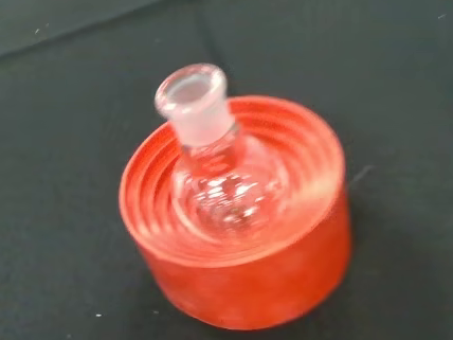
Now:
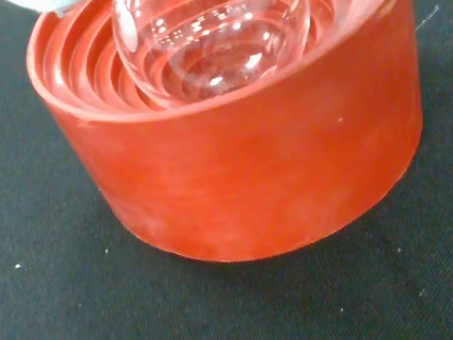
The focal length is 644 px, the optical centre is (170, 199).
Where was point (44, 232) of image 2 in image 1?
[114, 292]
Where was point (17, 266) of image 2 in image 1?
[98, 315]
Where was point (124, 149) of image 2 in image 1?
[180, 273]
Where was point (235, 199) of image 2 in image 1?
[239, 302]
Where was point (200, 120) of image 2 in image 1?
[225, 270]
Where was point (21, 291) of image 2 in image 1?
[101, 332]
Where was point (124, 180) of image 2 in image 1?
[175, 283]
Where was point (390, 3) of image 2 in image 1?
[330, 212]
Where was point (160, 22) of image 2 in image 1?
[201, 190]
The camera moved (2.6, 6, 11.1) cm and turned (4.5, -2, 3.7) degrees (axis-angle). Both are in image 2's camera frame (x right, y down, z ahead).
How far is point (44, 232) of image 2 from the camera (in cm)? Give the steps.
Same point in image 1: (114, 292)
Lens distortion: small
With the camera's turn undone = (114, 292) rotated by (-4.5, 2, -3.7) degrees = (144, 347)
Parallax in y = 347 - 232 = 115 px
Pixels from centre = 347 - 199 = 148 px
Depth = (focal length · move down - pixels from centre · move ahead) / parallax = (644 · 6 - 148 · 11.1) / 115 = (3864 - 1642.8) / 115 = 2221.2 / 115 = 19.3 cm
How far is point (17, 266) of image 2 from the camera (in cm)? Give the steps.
Same point in image 1: (98, 315)
Lens distortion: small
With the camera's turn undone = (98, 315) rotated by (-4.5, 2, -3.7) degrees = (129, 371)
Parallax in x = 129 - 17 = 112 px
Pixels from centre = 129 - 170 = -41 px
Depth = (focal length · move right - pixels from centre · move ahead) / parallax = (644 · 2.6 - (-41) · 11.1) / 112 = (1674.4 - (-455.1)) / 112 = 2129.5 / 112 = 19.0 cm
